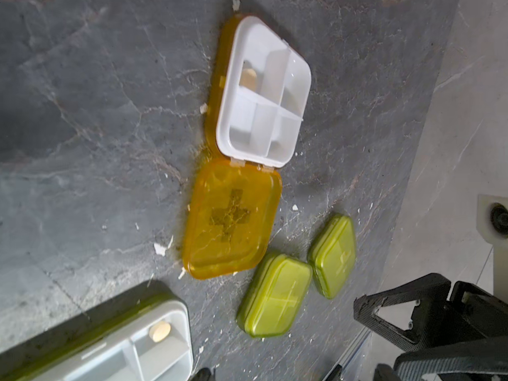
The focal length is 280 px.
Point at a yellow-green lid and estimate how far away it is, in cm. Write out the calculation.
Pixel: (332, 252)
Opposite edges: (317, 283), (352, 223)
Span in pixels = √((352 − 317)² + (283 − 223)²) = 69 px
True span ≈ 7.6 cm
Depth = focal length × true span ÷ span in pixels = 280 × 7.6 ÷ 69 = 30.8 cm
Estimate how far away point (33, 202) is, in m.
0.10
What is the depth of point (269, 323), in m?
0.24
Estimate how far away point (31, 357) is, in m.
0.12
